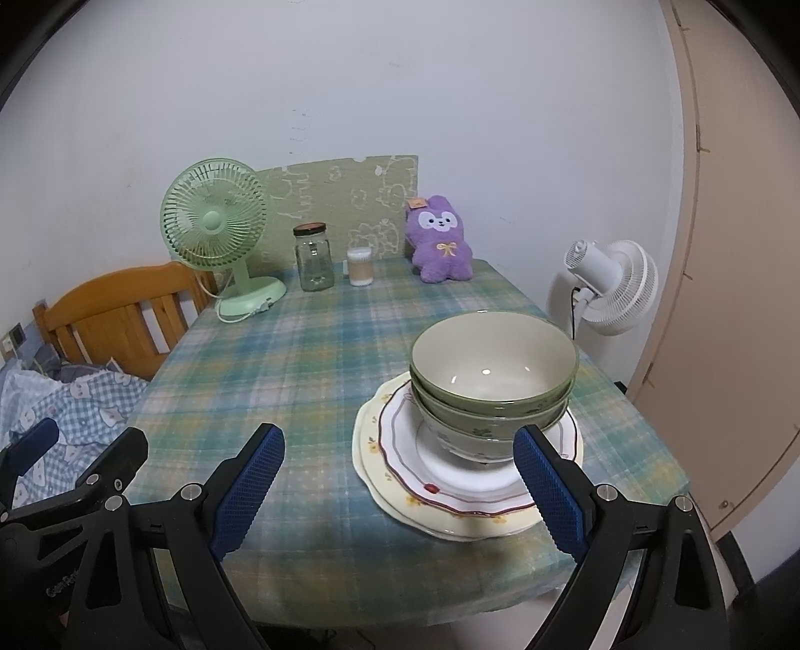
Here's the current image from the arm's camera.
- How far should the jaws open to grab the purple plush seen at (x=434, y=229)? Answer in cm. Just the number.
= 11.4
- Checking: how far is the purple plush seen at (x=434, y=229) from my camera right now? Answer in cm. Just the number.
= 63.4
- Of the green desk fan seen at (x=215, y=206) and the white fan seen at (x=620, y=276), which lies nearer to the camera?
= green desk fan
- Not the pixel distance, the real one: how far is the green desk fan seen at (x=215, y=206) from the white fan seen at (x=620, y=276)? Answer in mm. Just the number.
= 930
